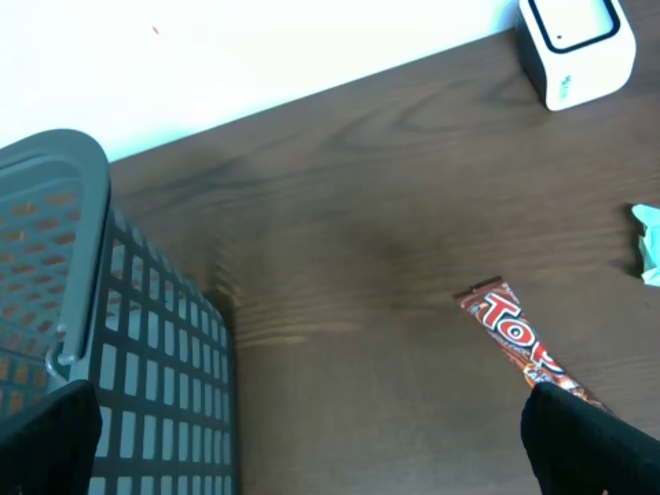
Input: How far from the camera would you say the spot at (277, 81) is?
a: 32.8 cm
b: 63.3 cm
Output: b
Input: From the viewpoint of this shot, is the spot at (121, 43) under 86 cm away?
a: No
b: Yes
Output: b
Input: For this image, determine the depth of the spot at (470, 332).
a: 14.0 cm
b: 80.1 cm
c: 25.1 cm
d: 44.8 cm
Output: d
Input: Please tell me the depth of the spot at (314, 110) as seen from the camera.
a: 94.6 cm
b: 63.7 cm
Output: b
Input: Length of the straight line joining the spot at (314, 110) and the spot at (289, 399)?
a: 78.0 cm
b: 39.4 cm
Output: b
Input: I want to know how far the spot at (289, 399) is from the camera.
a: 22.1 cm
b: 32.1 cm
c: 67.8 cm
d: 46.6 cm
Output: d
Input: Is the spot at (497, 387) more in the foreground than the spot at (120, 233)?
a: Yes
b: No
Output: b
Input: Measure how far the spot at (470, 332) and the spot at (277, 81) are from each other.
a: 42.7 cm
b: 88.3 cm
Output: a
